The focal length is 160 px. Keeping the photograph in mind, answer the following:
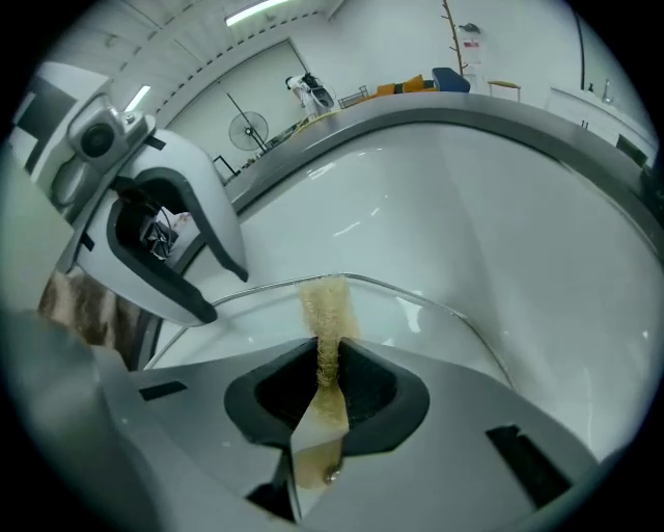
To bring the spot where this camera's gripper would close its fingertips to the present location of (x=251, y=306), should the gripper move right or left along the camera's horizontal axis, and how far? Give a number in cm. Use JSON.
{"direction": "left", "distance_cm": 8.0}

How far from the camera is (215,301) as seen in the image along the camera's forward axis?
14.8 centimetres

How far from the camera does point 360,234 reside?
144 mm

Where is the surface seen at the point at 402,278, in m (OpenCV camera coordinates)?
(0.070, 0.016, 0.148)

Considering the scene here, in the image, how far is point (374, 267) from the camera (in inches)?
5.86

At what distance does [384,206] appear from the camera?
0.136 m

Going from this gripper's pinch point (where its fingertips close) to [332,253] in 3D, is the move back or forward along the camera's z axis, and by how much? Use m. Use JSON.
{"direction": "forward", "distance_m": 0.042}

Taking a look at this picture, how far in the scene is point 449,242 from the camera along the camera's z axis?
4.84 inches

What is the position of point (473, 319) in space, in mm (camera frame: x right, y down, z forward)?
(137, 55, 116)

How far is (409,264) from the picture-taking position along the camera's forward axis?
0.474 ft

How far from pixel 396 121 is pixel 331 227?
115 millimetres

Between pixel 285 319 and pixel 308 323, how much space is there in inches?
2.08

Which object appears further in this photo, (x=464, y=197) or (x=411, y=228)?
(x=411, y=228)

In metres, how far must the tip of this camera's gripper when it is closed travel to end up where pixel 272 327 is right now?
0.071

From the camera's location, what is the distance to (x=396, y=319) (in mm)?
145

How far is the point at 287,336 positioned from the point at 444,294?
0.535 ft

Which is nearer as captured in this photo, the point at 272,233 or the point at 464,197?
the point at 464,197

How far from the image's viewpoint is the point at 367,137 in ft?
0.399

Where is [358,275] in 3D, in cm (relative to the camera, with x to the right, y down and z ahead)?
(2.6, 1.3, 15.0)

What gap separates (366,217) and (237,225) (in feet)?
0.350

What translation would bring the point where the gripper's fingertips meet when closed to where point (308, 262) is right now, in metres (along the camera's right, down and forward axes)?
(-0.015, -0.053, 0.044)

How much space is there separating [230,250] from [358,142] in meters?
0.142

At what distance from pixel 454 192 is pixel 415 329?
13.0 cm

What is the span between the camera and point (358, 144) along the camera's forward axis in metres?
0.127
